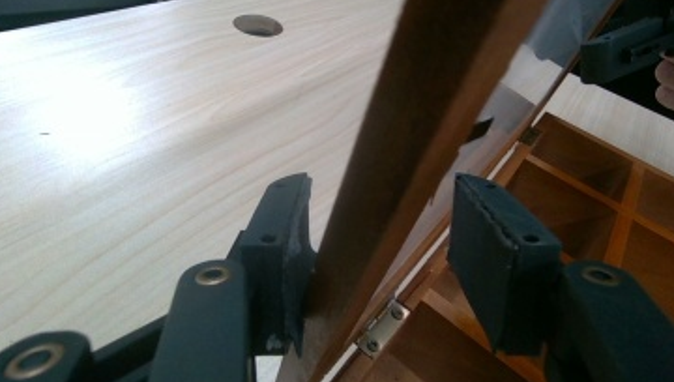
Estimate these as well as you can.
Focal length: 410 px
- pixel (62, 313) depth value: 179 millimetres
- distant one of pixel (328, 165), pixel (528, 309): pixel (328, 165)
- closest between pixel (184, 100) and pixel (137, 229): pixel (137, 229)
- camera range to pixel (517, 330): 74 millimetres
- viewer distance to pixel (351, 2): 503 millimetres
